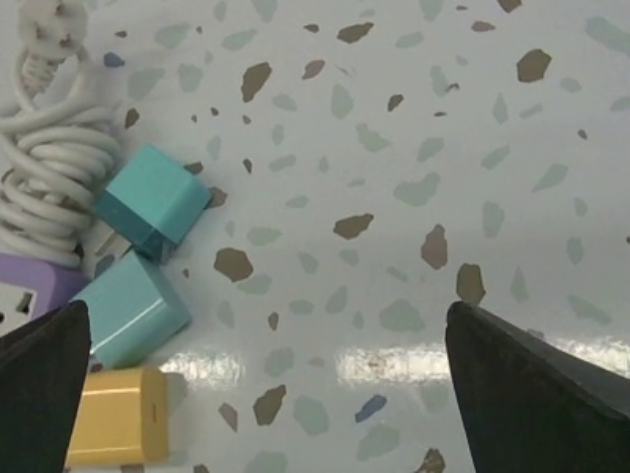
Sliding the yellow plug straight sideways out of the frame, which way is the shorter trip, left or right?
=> Left.
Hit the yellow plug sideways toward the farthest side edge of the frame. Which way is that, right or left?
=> Right.
